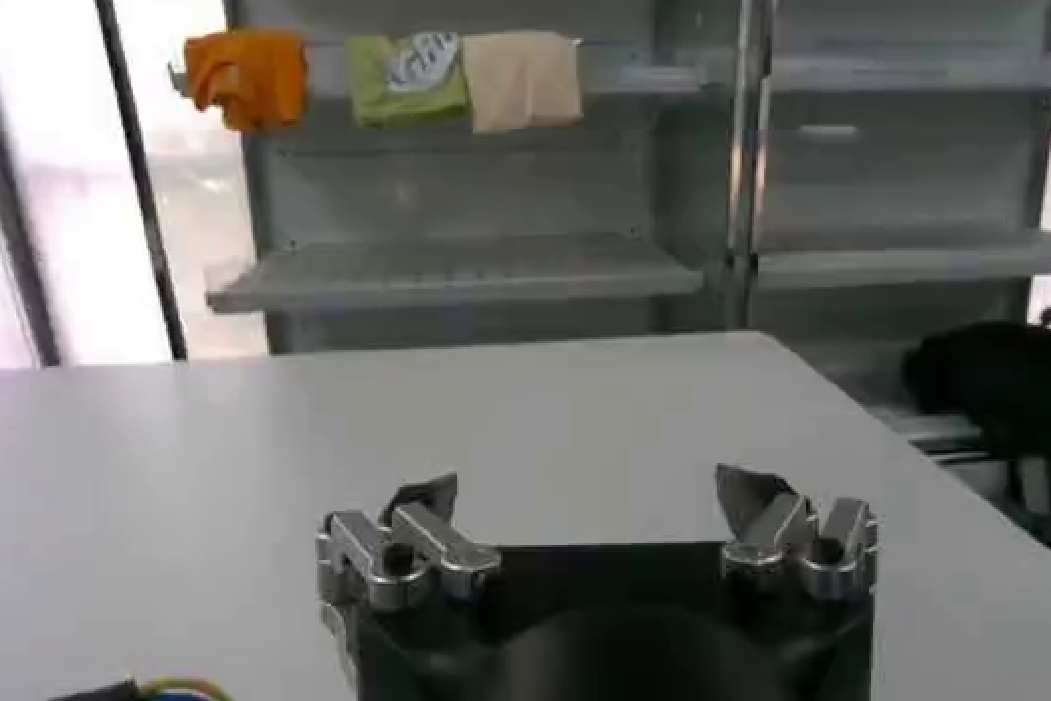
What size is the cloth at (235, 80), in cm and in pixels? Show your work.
Real size ~ 18.6 cm
Edge pixels: (189, 80), (305, 80)
Apparent size = 305 - 189 = 116 px
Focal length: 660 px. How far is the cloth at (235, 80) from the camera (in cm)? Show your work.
Distance = focal length * real size / apparent size = 660 * 18.6 / 116 = 105.8 cm
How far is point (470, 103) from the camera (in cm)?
110.0
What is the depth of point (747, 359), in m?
0.644
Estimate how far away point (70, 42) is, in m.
1.551
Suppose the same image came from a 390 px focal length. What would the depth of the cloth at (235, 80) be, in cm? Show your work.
Distance = focal length * real size / apparent size = 390 * 18.6 / 116 = 62.5 cm
